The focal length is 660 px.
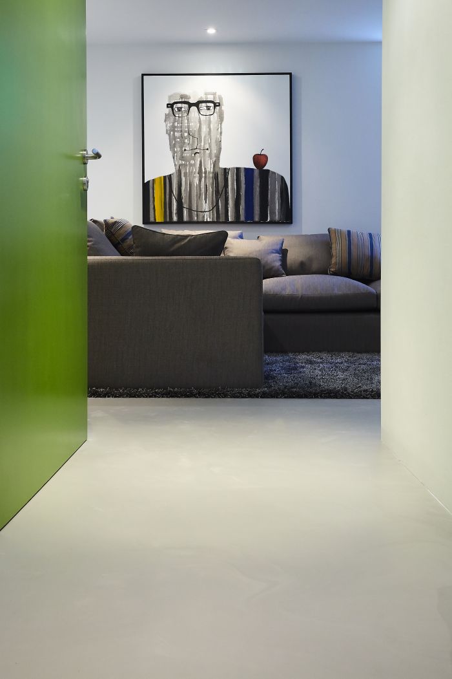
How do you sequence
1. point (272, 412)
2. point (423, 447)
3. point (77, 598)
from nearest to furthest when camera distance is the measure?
1. point (77, 598)
2. point (423, 447)
3. point (272, 412)

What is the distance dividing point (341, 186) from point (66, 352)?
4654mm

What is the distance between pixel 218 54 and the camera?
593 centimetres

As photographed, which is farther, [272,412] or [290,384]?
[290,384]

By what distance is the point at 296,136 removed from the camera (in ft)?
19.7

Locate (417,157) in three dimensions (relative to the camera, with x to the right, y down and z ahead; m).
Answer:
(0.50, -0.47, 1.70)

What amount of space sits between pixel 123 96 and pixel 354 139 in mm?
2147

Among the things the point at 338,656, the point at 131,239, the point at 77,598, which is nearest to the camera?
the point at 338,656

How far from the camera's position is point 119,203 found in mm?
6051

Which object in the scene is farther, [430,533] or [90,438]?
[90,438]

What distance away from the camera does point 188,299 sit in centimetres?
296

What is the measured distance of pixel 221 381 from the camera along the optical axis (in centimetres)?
298

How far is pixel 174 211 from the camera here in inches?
236

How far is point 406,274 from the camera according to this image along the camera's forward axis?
1820 mm

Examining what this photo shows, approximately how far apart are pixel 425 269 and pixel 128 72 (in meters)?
5.09

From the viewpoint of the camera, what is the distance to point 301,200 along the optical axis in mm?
6039

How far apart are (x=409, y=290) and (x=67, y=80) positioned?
1.13 meters

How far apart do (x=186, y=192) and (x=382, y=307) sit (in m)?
4.14

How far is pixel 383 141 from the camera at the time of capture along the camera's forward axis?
208cm

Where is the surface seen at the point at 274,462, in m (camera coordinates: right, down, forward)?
(0.14, 0.35, 1.87)

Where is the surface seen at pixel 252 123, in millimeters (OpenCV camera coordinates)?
(244, -1966, 5980)

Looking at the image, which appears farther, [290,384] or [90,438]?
[290,384]

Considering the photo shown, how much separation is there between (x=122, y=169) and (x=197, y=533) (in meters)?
5.18
